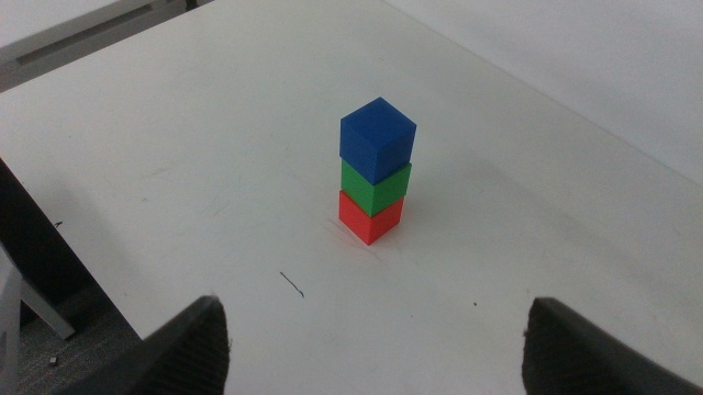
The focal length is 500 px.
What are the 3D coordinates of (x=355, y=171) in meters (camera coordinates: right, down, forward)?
(0.003, -0.024, 0.472)

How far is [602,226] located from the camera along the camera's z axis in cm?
58.2

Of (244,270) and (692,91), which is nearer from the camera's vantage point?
(244,270)

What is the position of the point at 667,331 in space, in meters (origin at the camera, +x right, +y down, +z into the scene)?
(0.321, 0.138, 0.507)

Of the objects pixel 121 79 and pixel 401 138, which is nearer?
pixel 401 138

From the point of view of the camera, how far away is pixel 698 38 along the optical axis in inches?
21.45

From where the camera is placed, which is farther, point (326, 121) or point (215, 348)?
point (326, 121)

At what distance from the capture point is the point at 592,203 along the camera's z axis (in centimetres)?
60.1

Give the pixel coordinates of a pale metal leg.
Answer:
(33, 296)

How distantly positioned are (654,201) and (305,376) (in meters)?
0.47

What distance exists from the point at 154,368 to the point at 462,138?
23.65 inches

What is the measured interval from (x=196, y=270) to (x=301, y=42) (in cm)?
39.3

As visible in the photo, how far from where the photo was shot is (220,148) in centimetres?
62.0

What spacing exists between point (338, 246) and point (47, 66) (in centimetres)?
56.2

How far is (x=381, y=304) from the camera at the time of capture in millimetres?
506

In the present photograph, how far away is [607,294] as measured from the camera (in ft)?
1.74

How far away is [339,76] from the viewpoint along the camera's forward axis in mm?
705

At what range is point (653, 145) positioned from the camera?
2.124ft
